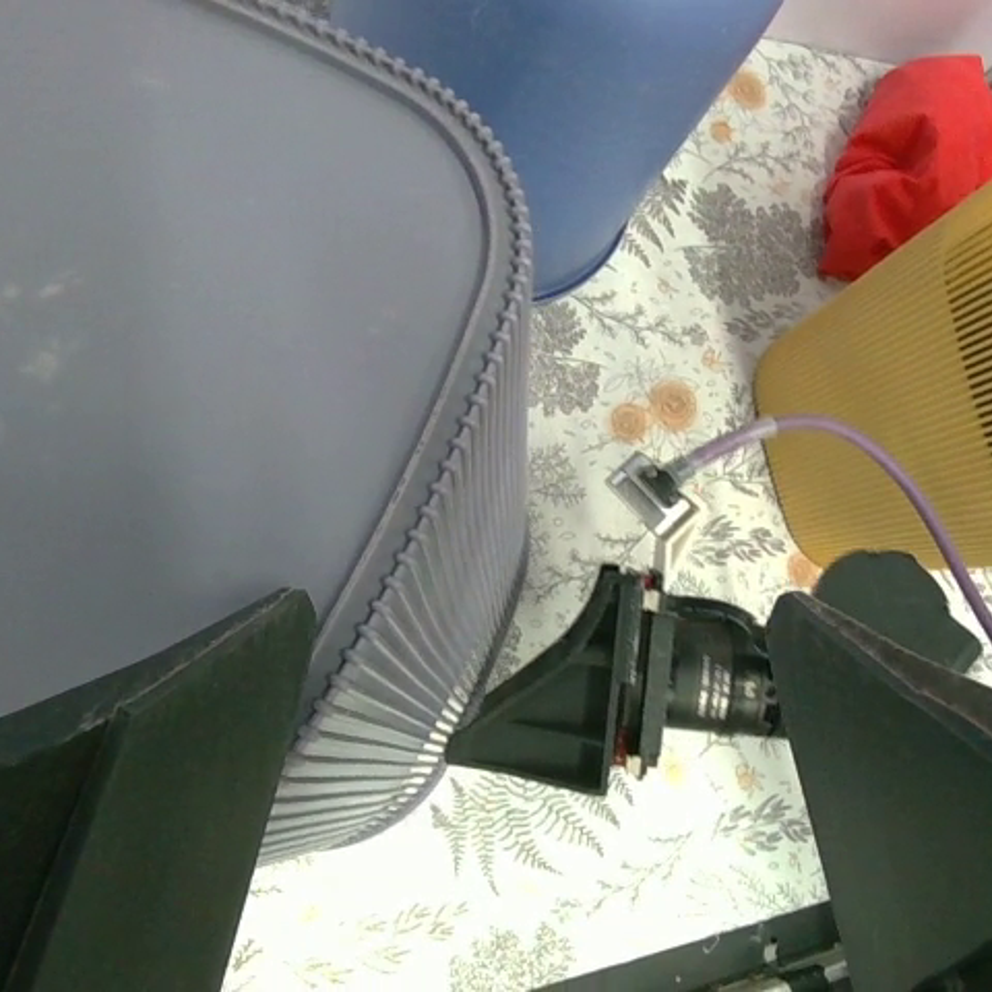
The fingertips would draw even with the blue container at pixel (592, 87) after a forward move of 0.30m.
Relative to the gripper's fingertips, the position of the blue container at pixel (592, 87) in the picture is higher.
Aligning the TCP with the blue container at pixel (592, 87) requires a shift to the right.
